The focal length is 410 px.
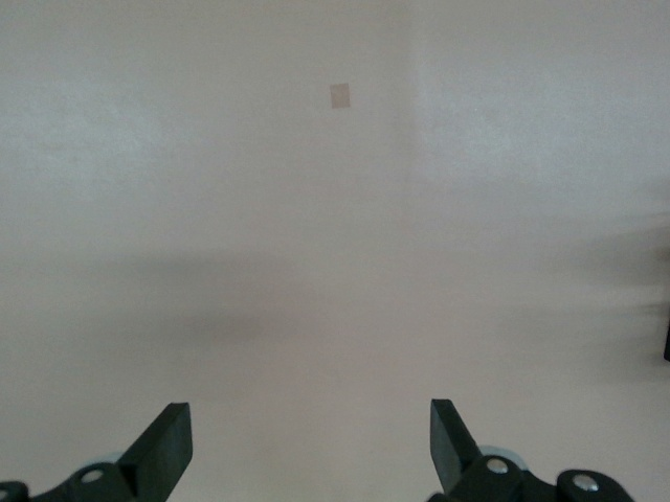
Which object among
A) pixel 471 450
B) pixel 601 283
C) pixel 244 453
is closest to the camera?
pixel 471 450

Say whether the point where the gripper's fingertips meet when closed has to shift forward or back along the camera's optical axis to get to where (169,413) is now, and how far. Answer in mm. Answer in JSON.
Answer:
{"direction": "back", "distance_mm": 23}

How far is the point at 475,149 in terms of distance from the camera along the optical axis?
528 millimetres

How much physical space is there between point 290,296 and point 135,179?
26.0 cm

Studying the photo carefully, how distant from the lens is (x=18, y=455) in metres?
0.607

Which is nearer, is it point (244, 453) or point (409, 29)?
point (409, 29)

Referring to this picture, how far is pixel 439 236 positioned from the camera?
0.547 m

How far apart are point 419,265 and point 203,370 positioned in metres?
0.341

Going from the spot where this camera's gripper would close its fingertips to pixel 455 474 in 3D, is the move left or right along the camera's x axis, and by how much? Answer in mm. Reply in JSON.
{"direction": "right", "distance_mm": 45}

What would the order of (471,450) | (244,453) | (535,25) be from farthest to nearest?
(244,453) > (535,25) > (471,450)

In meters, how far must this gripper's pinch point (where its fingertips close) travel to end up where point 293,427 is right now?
0.474

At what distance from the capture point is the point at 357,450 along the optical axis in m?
0.599

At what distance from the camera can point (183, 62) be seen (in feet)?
1.683

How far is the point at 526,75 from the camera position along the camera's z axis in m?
0.512

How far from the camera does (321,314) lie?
0.566m

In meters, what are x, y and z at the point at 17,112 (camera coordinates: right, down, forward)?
(-0.419, -0.187, 0.525)

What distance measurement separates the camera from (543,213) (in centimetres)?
54.1

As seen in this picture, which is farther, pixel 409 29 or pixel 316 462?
pixel 316 462

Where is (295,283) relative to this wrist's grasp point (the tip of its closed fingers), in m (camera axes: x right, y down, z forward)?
(-0.048, -0.023, 0.395)

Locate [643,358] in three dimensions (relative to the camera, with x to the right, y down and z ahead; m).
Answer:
(0.434, 0.146, 0.572)

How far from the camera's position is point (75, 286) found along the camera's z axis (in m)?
0.563

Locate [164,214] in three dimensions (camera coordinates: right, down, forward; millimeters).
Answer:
(-234, -55, 546)

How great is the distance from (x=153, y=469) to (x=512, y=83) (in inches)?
22.01

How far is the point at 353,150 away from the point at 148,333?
0.384 meters

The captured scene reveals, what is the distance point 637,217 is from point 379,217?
0.346 metres

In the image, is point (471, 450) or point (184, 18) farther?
point (184, 18)

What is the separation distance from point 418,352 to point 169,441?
1.577ft
